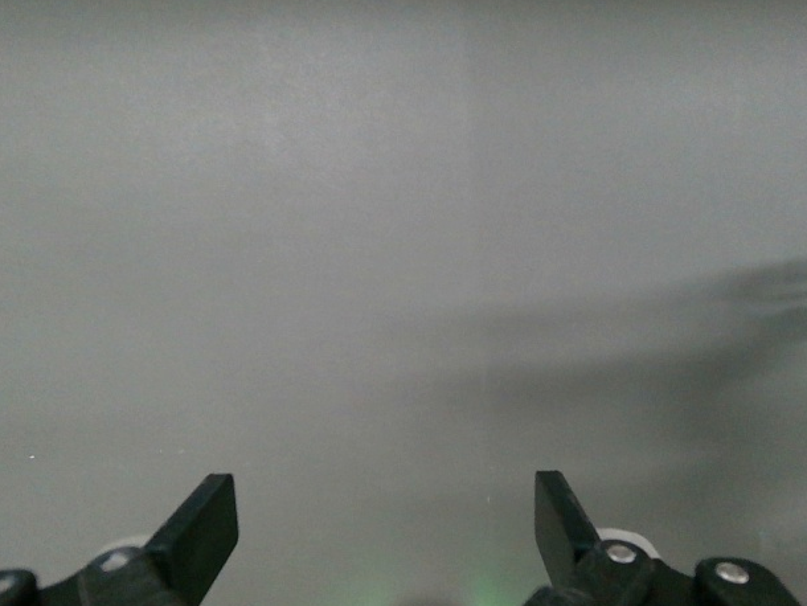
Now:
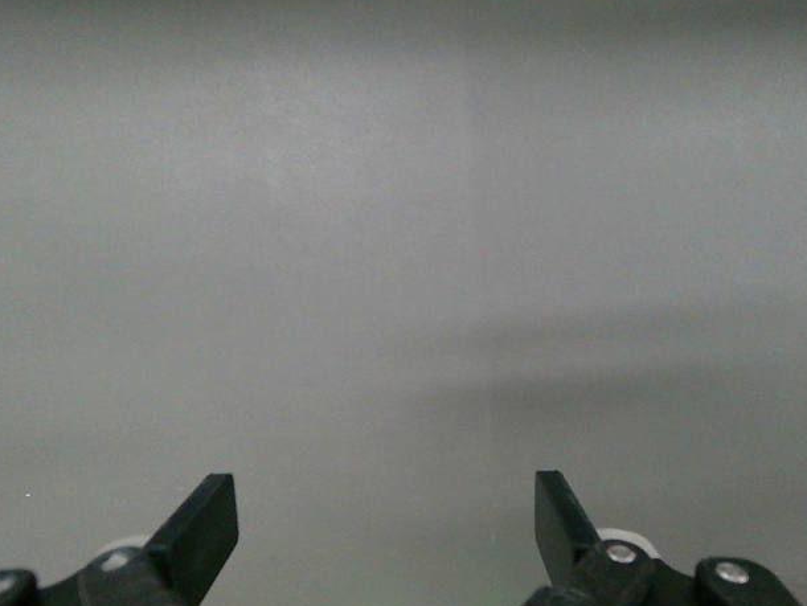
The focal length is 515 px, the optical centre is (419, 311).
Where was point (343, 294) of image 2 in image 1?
[341, 258]
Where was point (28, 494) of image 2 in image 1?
[32, 456]
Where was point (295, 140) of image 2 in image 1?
[293, 103]
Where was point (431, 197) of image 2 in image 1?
[430, 161]
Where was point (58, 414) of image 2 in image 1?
[60, 378]
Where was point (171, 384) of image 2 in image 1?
[171, 348]
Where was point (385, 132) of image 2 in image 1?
[384, 95]
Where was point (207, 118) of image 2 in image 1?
[204, 79]
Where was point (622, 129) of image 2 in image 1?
[620, 93]
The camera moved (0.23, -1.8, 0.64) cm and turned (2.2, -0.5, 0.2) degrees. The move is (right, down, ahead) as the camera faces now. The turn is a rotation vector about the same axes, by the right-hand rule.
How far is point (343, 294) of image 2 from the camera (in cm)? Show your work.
In image 1: (341, 258)
Lens distortion: small
Corrected for the turn = (341, 258) rotated by (-2.2, 0.5, -0.2) degrees = (346, 278)
Parallax in y = 278 - 294 = -16 px
Pixels from centre = 278 - 311 = -33 px
Depth = (focal length * move down - pixels from centre * move ahead) / parallax = (515 * (-1.8) - (-33) * 0.64) / (-16) = (-927 - (-21.12)) / (-16) = -905.88 / (-16) = 56.6 cm
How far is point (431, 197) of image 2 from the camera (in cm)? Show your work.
In image 1: (430, 161)
Lens distortion: small
Corrected for the turn = (430, 161) rotated by (-2.2, 0.5, -0.2) degrees = (434, 182)
Parallax in y = 182 - 197 = -15 px
Pixels from centre = 182 - 311 = -129 px
Depth = (focal length * move down - pixels from centre * move ahead) / parallax = (515 * (-1.8) - (-129) * 0.64) / (-15) = (-927 - (-82.56)) / (-15) = -844.44 / (-15) = 56.3 cm
